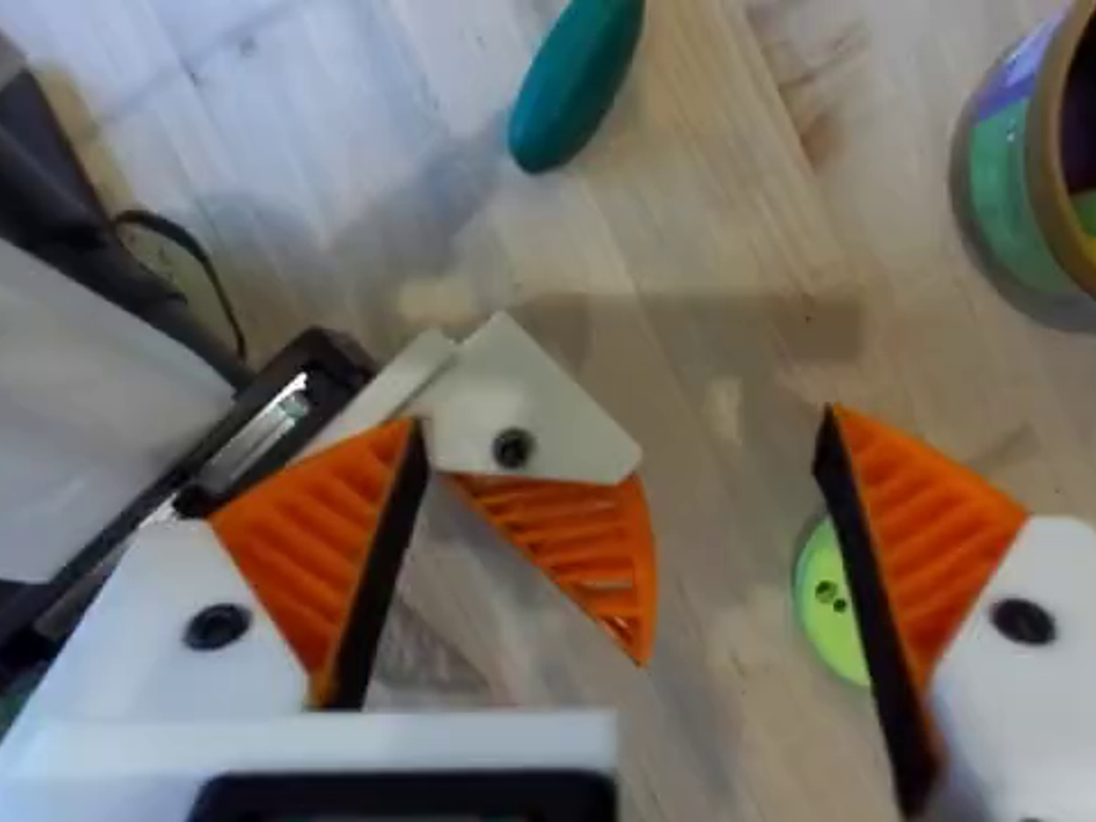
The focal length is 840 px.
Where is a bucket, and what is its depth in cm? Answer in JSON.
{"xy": [1010, 186], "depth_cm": 30.2}
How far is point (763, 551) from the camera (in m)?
0.384
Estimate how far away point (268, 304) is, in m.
0.368
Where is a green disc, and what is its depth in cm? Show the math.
Location: (820, 585)
Endpoints: (808, 536), (840, 677)
Apparent size = √((840 - 808)² + (677 - 536)²) = 145 px
Physical size ≈ 6.4 cm
Distance from the camera = focal length × physical size / apparent size = 840 × 6.4 / 145 = 37.1 cm
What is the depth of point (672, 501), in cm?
38.1
